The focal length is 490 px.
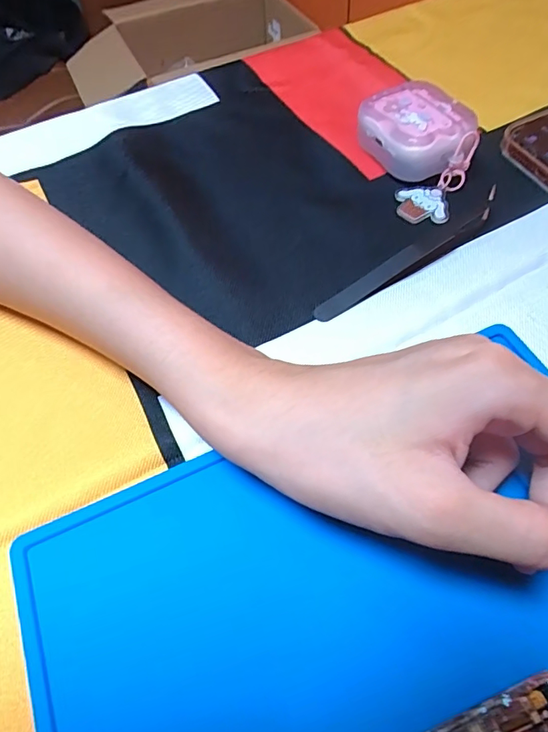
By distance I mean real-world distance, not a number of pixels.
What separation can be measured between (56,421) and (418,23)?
0.396 m

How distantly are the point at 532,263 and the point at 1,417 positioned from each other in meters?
0.267

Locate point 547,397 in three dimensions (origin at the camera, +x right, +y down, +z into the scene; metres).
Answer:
(0.078, 0.009, 0.140)

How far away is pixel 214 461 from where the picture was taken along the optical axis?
0.658 ft

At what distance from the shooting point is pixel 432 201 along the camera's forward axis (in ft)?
0.897

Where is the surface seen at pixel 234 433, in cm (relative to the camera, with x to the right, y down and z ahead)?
(-1.3, 2.2, 16.1)

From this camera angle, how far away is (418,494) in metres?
0.135

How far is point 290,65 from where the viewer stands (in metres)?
0.363

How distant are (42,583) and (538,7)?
0.501 meters

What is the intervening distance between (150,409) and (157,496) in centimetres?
4.1

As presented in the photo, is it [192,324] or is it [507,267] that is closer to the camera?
[192,324]

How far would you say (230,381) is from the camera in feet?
0.543

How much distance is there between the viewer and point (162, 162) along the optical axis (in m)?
0.305

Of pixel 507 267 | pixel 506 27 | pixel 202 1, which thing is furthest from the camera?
pixel 202 1

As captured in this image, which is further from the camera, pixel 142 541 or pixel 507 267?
pixel 507 267

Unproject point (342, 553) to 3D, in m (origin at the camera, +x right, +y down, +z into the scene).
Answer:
(0.025, 0.069, 0.181)

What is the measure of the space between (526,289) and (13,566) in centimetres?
25.4

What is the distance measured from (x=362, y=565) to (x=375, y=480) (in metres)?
0.055

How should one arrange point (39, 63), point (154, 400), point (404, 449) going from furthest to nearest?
point (39, 63) > point (154, 400) > point (404, 449)

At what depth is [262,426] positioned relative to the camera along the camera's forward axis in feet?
0.516

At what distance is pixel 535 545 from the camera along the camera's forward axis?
0.131 metres

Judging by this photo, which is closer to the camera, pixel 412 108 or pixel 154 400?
pixel 154 400

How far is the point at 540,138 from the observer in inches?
11.10
